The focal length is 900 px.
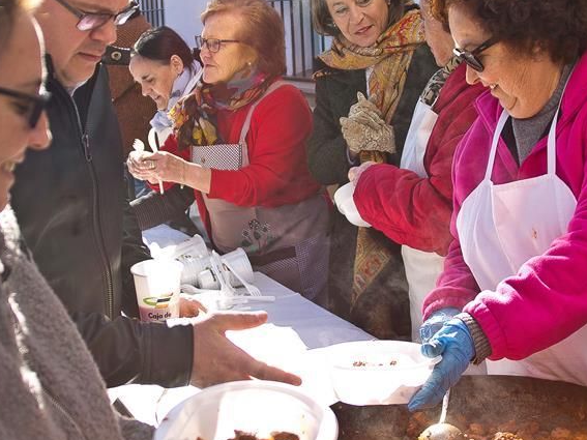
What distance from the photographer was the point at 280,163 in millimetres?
3860

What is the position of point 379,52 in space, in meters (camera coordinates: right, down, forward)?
(0.34, -0.66, 3.54)

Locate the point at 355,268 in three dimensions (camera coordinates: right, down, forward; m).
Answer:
(0.24, 0.19, 3.53)

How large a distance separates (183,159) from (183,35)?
5839 mm

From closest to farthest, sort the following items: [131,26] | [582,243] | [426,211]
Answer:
[582,243] → [426,211] → [131,26]

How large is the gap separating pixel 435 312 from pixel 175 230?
242 centimetres

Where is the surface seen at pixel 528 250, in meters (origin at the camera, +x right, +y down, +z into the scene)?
(0.58, 0.07, 2.21)

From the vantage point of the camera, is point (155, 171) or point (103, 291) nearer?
point (103, 291)

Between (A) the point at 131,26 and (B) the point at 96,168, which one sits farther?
(A) the point at 131,26

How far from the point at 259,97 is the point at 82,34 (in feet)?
6.13

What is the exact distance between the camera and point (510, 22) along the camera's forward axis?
6.83 ft

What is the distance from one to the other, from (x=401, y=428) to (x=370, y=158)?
1539 mm

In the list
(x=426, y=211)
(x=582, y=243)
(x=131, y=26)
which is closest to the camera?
(x=582, y=243)

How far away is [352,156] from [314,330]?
0.87 meters

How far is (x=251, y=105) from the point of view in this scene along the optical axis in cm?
393

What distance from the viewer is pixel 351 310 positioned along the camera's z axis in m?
3.58

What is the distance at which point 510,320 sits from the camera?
6.35 ft

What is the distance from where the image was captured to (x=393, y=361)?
2037 millimetres

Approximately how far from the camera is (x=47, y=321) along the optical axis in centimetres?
134

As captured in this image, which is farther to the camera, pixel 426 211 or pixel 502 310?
pixel 426 211

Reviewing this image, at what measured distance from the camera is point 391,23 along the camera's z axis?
365 cm

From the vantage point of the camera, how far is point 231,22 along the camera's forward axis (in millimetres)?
4047

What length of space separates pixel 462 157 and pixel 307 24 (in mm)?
4794
